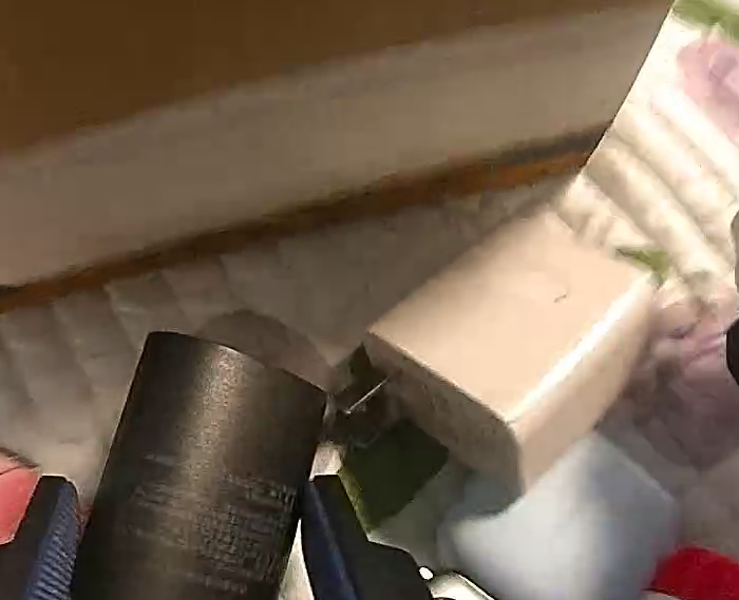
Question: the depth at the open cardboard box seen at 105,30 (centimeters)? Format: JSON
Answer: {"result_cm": 8.5}

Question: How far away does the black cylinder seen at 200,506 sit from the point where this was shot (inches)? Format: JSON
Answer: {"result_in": 3.9}

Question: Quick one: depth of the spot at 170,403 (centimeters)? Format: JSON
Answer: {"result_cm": 10.9}

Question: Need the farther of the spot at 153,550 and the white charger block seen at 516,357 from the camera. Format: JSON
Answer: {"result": "white charger block seen at 516,357"}

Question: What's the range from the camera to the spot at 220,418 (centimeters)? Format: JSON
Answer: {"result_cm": 10.7}

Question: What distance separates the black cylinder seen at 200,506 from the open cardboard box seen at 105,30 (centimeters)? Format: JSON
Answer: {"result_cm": 7.6}

